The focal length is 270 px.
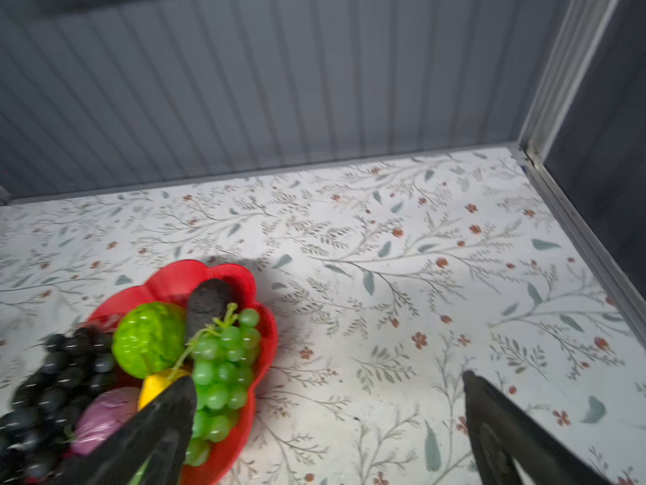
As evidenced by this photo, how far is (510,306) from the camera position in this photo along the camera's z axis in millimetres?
300

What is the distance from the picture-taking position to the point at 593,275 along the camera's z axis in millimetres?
303

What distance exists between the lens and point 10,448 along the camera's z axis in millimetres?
239

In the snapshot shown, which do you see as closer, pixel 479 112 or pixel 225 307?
pixel 225 307

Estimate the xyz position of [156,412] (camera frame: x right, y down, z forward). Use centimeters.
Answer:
(-4.6, 4.4, 7.7)

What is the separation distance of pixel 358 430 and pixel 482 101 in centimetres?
50.6

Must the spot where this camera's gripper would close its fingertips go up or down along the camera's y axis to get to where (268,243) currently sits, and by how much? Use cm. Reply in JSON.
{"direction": "up", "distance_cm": 4.8}

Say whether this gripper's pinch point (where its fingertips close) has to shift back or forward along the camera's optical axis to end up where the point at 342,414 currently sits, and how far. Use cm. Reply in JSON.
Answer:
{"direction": "forward", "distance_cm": 17.5}

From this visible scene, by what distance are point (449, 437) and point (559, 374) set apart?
4.79 inches

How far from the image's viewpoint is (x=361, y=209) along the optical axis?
43.8 cm

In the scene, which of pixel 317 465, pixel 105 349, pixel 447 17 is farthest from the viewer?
pixel 447 17

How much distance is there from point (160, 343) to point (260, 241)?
186mm

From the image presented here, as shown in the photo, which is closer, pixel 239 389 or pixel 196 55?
pixel 239 389

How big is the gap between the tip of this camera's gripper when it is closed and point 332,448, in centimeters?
20.7

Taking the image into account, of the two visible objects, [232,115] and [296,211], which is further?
[232,115]

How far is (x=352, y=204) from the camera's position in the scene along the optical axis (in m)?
0.448

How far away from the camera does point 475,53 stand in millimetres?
408

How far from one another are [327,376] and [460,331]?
0.500ft

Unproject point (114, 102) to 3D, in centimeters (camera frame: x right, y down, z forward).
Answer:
(-38.2, -24.2, 50.6)

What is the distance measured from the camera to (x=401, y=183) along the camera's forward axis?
45.8 cm

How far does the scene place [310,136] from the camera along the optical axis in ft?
1.731

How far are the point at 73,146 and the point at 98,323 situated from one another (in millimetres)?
455

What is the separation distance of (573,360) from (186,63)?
635 mm

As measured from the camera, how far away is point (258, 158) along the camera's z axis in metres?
0.573

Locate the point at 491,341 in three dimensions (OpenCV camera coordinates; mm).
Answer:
(178, 98, 283)

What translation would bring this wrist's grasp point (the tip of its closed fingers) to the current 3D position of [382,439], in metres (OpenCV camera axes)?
(0.053, 0.122, 0.156)

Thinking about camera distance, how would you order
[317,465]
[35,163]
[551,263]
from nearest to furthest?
[317,465], [551,263], [35,163]
